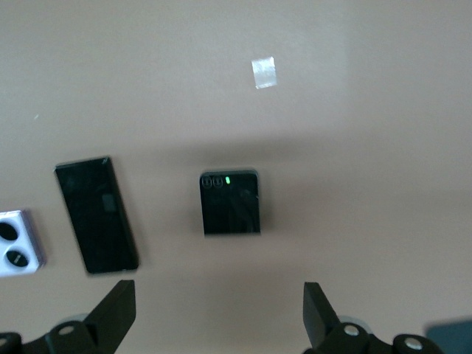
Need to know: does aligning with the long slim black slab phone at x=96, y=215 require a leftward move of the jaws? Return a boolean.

true

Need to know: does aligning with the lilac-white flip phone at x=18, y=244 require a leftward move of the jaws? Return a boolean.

true

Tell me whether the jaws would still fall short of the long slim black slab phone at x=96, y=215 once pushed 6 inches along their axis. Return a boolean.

true

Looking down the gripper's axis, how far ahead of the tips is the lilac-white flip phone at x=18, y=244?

206 millimetres

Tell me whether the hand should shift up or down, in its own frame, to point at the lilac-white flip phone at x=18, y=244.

down

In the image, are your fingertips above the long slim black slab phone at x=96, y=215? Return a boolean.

false

